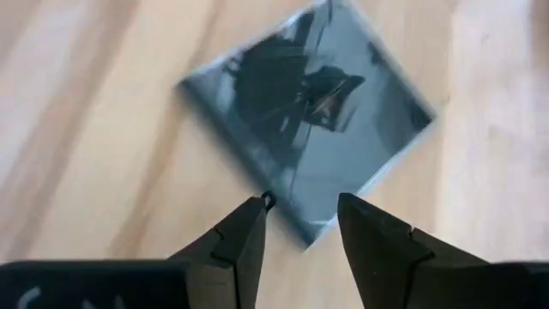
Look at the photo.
The spot at (x=93, y=93): less than 0.06 m from camera?
No.
Say the depth of the spot at (x=277, y=128).
Its depth is about 0.168 m.
Using depth, how far is the spot at (x=358, y=116) from the spot at (x=277, y=128)?
I get 0.059 m.
Do you think the spot at (x=45, y=245) or the spot at (x=358, y=116) is closer to the camera?
The spot at (x=45, y=245) is the nearer one.
camera to the spot at (x=258, y=46) distance pls
It's 0.177 m away.
What's the as-the-crow-flies distance from the spot at (x=381, y=196) to the spot at (x=45, y=245)?
0.194 m
